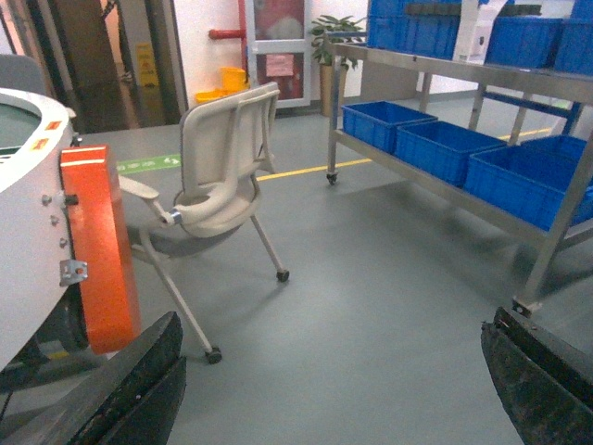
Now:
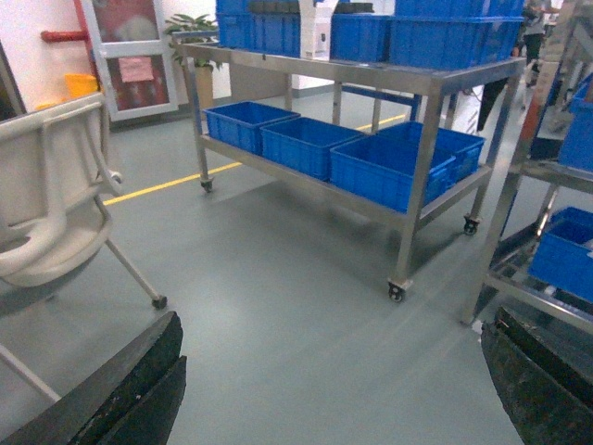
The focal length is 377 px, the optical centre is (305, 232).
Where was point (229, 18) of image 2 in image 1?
[381, 19]
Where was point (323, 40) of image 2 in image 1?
[481, 43]
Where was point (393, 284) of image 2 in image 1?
[518, 303]
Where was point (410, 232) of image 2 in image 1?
[550, 251]
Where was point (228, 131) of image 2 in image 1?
[363, 128]
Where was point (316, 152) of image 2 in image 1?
[453, 156]
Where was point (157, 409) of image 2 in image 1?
on the gripper
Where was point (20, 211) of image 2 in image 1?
[207, 175]
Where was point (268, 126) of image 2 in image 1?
[404, 126]
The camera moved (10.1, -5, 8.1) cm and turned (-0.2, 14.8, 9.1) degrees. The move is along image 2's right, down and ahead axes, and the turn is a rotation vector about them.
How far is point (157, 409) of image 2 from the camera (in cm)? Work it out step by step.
Match in image 1: it moves with the camera, so can't triangulate
Depth ≈ 8.7 cm
